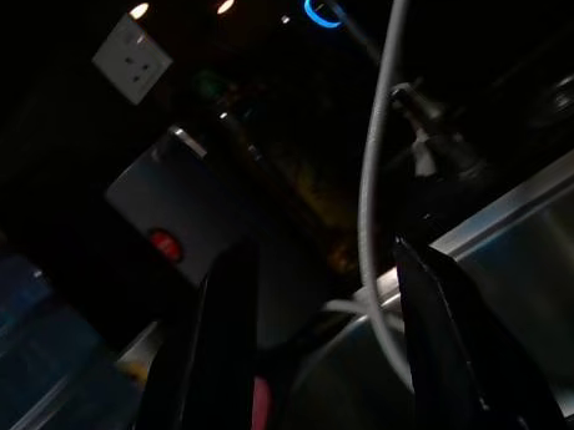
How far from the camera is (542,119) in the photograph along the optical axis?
44.0cm

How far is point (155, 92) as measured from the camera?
0.59m

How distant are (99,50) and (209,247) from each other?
0.30 metres

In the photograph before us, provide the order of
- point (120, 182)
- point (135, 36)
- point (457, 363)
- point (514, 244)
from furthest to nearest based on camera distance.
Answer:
point (135, 36) > point (120, 182) > point (514, 244) > point (457, 363)

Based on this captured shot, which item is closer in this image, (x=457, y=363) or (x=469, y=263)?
(x=457, y=363)

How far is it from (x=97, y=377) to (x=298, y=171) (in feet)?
1.30

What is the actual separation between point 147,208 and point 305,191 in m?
0.15

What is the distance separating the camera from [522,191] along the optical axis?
1.367 ft

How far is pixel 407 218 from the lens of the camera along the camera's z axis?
50.8 centimetres

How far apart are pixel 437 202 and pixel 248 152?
7.61 inches

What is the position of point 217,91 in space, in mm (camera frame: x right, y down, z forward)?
(-73, -131, 516)

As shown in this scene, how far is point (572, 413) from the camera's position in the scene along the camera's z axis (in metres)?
0.43

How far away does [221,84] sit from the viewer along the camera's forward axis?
1.700ft

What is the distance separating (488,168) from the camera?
45.7 cm

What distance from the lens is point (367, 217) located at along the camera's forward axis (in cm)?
37.4

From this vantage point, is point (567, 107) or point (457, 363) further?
point (567, 107)

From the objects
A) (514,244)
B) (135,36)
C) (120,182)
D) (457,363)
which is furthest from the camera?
(135,36)

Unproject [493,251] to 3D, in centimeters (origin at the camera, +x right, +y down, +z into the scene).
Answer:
(17.6, 3.0, 42.7)

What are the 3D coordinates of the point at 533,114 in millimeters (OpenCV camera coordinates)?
(228, -94, 452)

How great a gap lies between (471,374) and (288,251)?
0.44 m

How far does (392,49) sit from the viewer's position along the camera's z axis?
0.35m

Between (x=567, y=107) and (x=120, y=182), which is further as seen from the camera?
(x=120, y=182)

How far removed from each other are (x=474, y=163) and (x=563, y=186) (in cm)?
8.7
